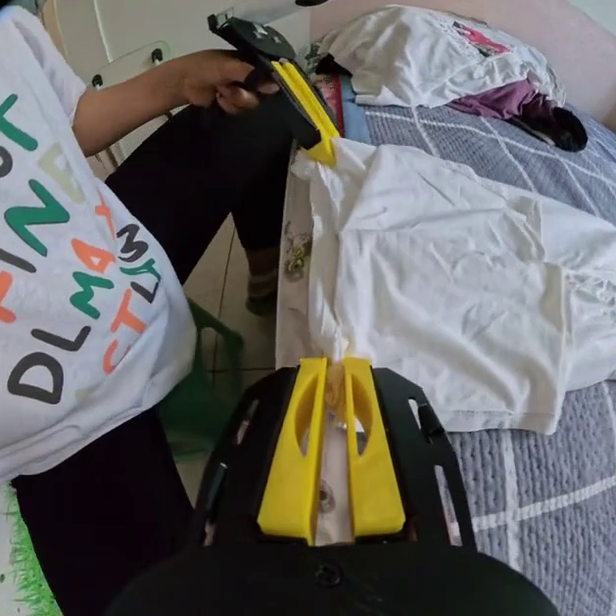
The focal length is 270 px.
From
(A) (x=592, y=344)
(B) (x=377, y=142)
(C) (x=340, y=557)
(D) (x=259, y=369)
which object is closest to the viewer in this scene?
(C) (x=340, y=557)

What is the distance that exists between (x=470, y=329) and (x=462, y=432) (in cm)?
7.5

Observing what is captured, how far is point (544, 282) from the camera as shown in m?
0.19

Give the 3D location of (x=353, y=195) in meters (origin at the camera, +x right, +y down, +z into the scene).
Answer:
(0.039, -0.107, 0.250)

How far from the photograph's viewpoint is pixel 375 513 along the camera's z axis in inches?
2.02

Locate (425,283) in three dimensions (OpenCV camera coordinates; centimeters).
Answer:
(8.8, -2.1, 19.7)

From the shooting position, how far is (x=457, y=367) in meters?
0.17

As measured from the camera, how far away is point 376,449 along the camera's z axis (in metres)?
0.07

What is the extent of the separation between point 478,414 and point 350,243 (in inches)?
6.23

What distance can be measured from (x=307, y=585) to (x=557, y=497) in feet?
0.75

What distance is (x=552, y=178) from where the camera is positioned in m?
0.30

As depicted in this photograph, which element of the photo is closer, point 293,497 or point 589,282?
point 293,497

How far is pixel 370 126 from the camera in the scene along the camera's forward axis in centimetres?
33.8

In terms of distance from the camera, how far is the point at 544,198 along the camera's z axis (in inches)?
10.43

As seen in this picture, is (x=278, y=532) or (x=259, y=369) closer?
(x=278, y=532)

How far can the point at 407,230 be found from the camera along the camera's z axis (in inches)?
8.66

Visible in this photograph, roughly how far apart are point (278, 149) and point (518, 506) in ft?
1.62

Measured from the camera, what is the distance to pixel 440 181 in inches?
9.98

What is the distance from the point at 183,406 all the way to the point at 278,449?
1.115 ft

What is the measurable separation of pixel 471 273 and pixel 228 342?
0.56m

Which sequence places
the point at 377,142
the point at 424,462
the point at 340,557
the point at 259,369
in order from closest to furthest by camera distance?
the point at 340,557 < the point at 424,462 < the point at 377,142 < the point at 259,369

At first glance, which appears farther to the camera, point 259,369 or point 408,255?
point 259,369

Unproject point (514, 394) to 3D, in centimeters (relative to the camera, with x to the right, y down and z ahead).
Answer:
(14.5, 5.5, 15.0)
